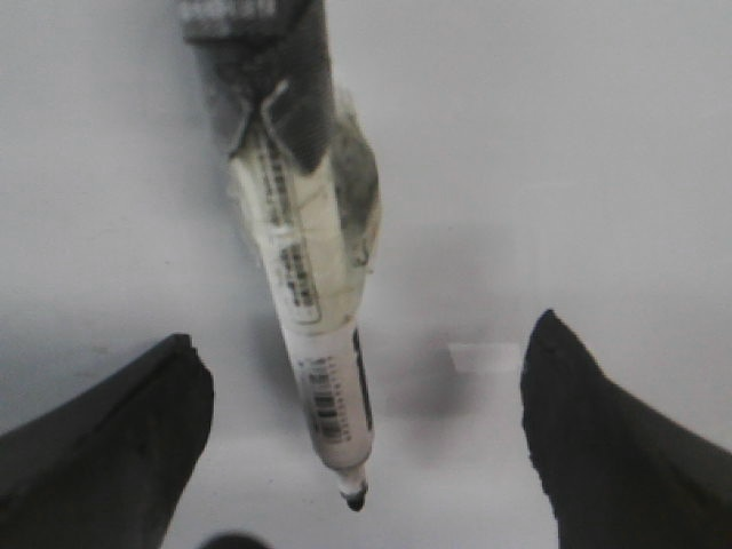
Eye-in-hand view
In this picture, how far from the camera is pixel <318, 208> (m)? Approximately 0.094 meters.
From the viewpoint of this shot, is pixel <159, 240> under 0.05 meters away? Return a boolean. False
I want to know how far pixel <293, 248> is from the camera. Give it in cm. It's roughly 9.6 centimeters from the lens.
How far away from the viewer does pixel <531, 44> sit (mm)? Somewhere near 111 millimeters.
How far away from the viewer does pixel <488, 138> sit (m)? I'd say 0.118 meters.
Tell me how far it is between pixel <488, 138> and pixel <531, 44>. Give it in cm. Close to 2.0 centimeters.
